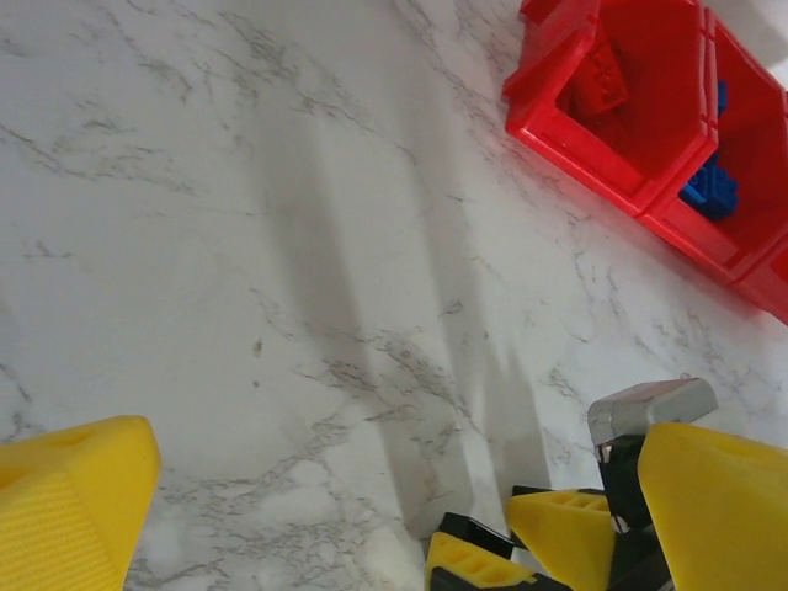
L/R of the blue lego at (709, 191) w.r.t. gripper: right
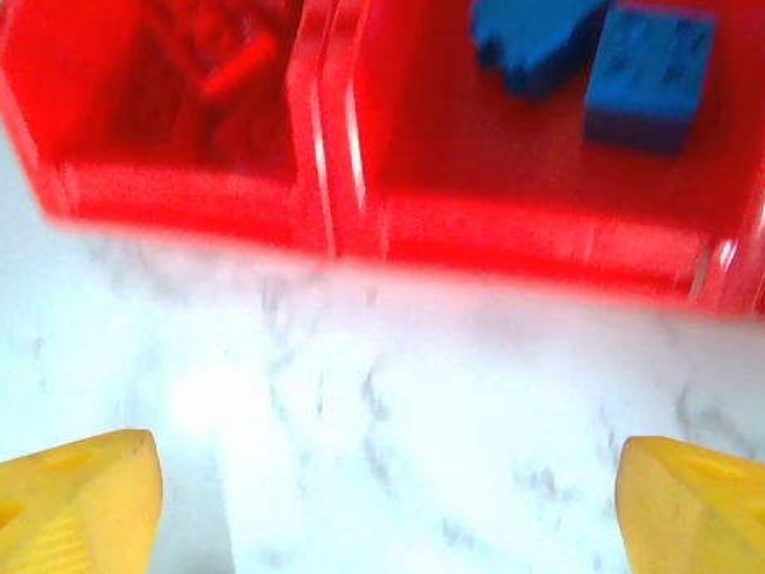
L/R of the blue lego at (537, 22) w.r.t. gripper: right
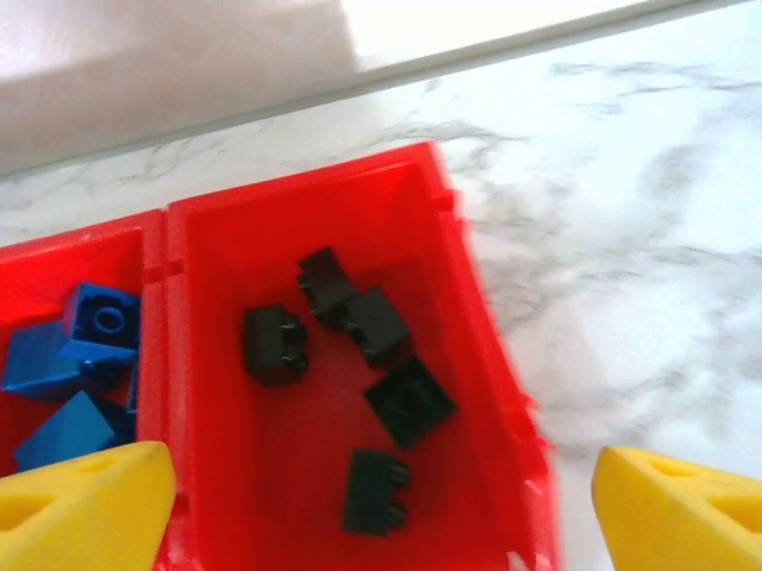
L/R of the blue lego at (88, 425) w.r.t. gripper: left
